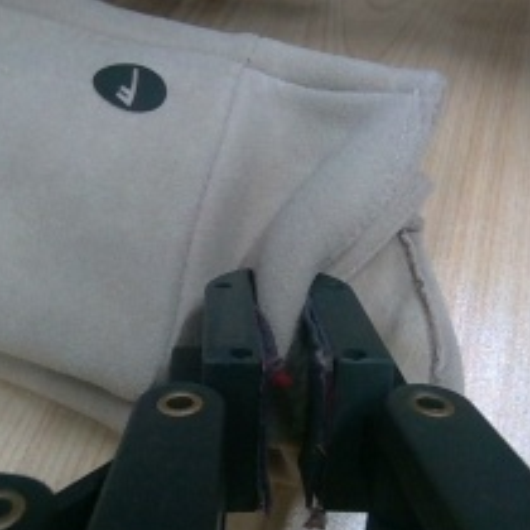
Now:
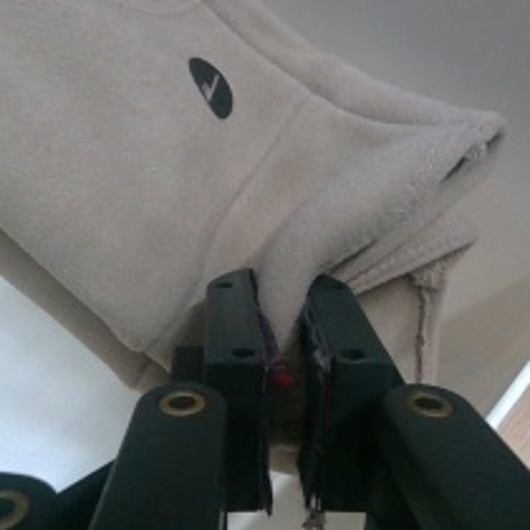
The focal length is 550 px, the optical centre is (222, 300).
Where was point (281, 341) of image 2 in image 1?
moved
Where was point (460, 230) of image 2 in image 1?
moved
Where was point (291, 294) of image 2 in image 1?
moved
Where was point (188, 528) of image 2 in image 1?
on the gripper
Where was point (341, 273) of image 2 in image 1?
moved
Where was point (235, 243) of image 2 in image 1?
moved
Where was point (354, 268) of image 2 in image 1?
moved
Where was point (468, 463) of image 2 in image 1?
on the gripper
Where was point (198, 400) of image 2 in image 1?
on the gripper
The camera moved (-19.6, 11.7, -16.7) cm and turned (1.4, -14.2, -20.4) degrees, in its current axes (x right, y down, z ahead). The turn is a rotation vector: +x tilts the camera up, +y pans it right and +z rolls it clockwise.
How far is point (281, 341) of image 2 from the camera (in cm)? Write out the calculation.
Match in image 1: it moved, so can't triangulate
Depth: about 9.9 cm
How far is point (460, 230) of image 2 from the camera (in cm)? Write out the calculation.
Match in image 1: it moved, so can't triangulate
Depth: about 13.7 cm
